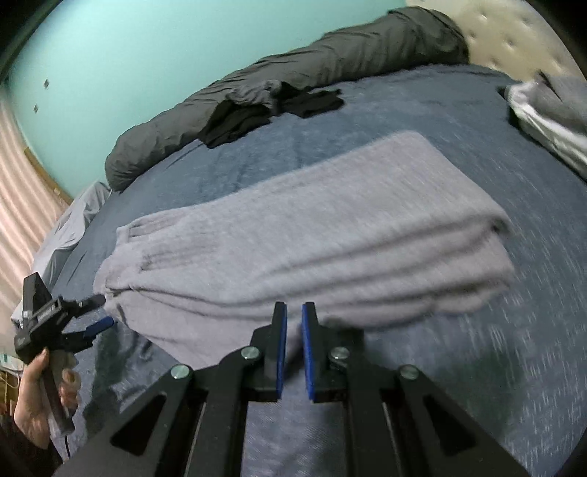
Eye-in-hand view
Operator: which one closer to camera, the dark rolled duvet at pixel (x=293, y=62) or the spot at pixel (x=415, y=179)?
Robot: The spot at pixel (x=415, y=179).
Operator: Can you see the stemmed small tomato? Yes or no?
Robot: No.
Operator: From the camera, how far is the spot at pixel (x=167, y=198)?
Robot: 46.9 cm.
